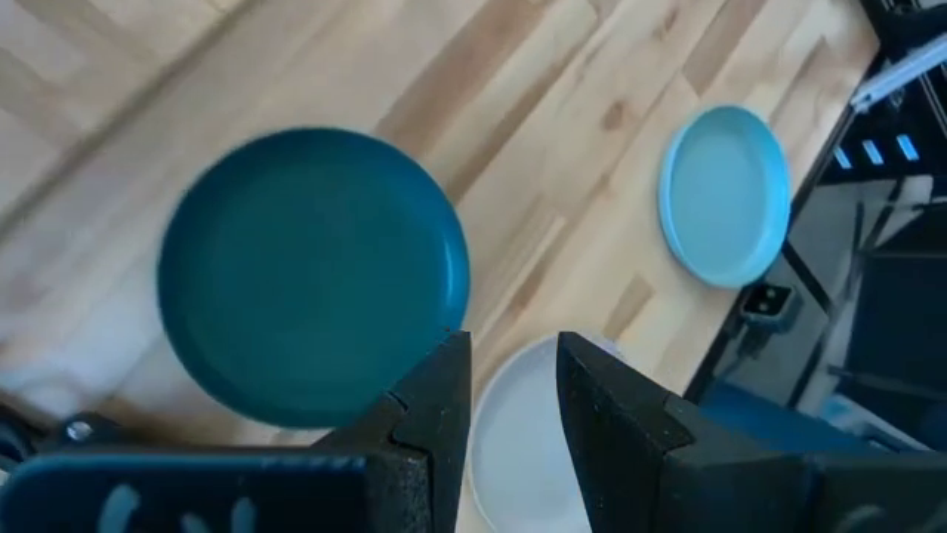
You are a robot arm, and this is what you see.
left shift needed to align gripper with the round dark teal matte plate at column 314, row 267?

yes

what is distance of the round dark teal matte plate at column 314, row 267 to the camera
Use a full sentence.

The depth of the round dark teal matte plate at column 314, row 267 is 333 millimetres.

